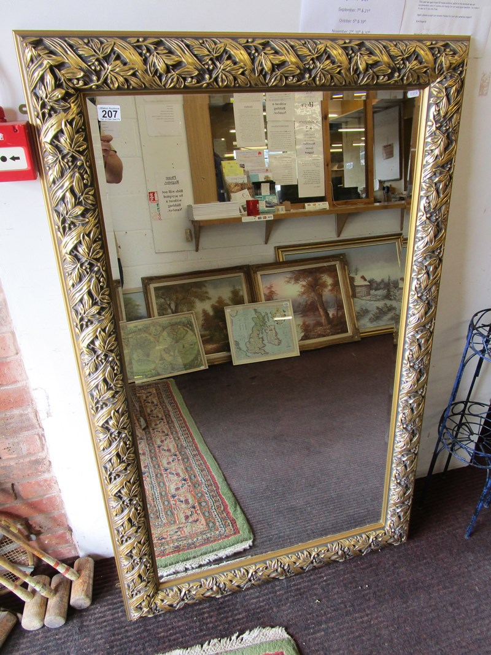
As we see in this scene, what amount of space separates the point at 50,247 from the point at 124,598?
3.16ft

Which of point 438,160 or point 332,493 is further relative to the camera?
point 332,493

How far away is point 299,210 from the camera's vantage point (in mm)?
1027

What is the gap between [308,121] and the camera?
938mm

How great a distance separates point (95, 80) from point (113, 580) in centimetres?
136

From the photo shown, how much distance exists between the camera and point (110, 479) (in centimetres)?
101

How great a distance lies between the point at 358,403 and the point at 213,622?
751mm

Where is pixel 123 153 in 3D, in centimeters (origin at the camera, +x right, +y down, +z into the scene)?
(-26, -37, 86)

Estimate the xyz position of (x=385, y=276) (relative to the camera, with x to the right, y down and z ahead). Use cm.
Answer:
(39, -14, 112)

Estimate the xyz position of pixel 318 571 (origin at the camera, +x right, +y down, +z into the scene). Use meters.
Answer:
(0.23, 0.76, 1.27)

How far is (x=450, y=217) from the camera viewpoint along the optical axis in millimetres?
1202

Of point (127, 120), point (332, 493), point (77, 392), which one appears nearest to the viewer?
point (127, 120)

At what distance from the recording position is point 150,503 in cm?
113

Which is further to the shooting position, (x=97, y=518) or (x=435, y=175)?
(x=97, y=518)

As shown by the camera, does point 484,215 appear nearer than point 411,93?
No

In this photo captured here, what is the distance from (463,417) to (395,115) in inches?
43.1

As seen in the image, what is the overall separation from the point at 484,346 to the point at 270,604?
38.7 inches

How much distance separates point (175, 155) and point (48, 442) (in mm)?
845

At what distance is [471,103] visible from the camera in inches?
43.1

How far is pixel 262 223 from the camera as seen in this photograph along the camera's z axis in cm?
101

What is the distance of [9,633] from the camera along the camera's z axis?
1.15 meters

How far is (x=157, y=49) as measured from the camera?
772mm

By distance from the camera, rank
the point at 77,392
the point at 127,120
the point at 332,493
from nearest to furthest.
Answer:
the point at 127,120 < the point at 77,392 < the point at 332,493
